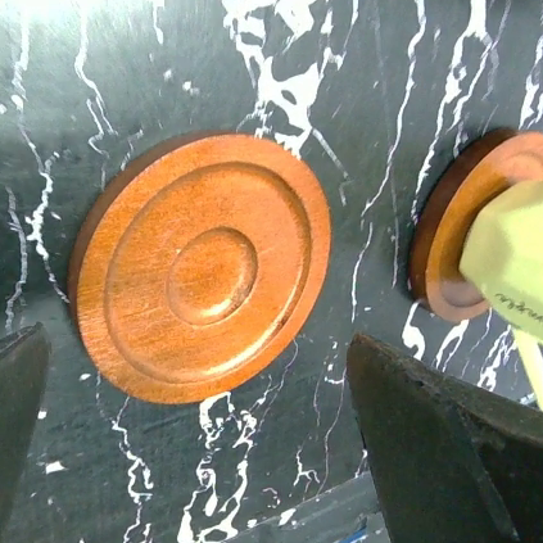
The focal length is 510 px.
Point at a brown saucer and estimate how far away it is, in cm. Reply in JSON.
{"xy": [203, 247], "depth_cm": 18.8}
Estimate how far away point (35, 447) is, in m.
0.194
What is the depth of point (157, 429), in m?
0.223
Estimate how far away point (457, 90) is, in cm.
23.0
